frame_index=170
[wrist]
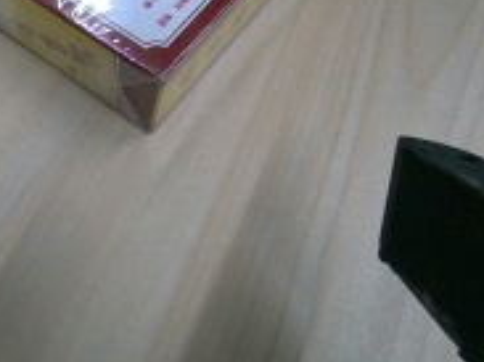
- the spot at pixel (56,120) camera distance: 133 mm
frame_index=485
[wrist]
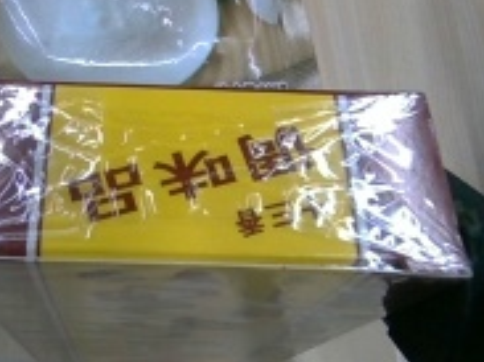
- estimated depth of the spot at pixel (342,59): 262 mm
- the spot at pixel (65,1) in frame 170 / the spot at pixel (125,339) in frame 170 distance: 74 mm
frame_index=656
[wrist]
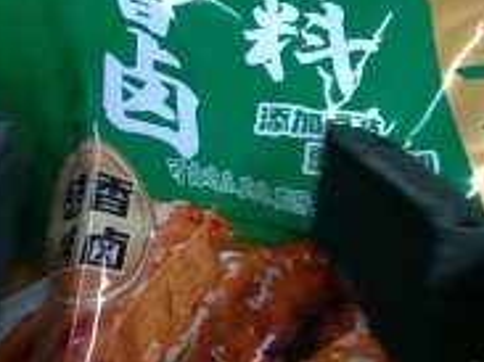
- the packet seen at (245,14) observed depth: 112 mm
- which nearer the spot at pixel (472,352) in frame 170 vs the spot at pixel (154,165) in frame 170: The spot at pixel (472,352) in frame 170
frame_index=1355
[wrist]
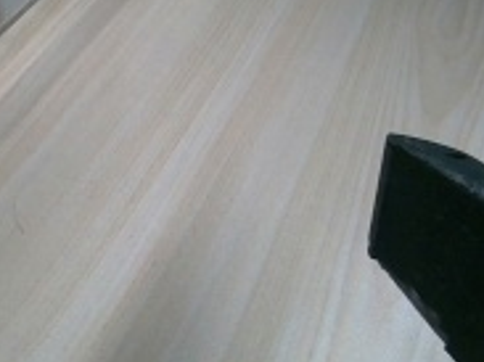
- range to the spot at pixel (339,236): 197 mm
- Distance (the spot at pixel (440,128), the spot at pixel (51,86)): 146 mm
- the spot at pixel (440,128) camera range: 234 mm
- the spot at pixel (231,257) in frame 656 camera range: 94 mm
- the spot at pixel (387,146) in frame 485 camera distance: 76 mm
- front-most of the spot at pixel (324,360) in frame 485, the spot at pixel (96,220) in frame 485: The spot at pixel (96,220) in frame 485
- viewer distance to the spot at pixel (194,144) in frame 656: 99 mm
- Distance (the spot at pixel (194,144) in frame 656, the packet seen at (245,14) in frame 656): 31 mm
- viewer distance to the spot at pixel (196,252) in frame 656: 91 mm
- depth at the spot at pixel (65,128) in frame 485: 68 mm
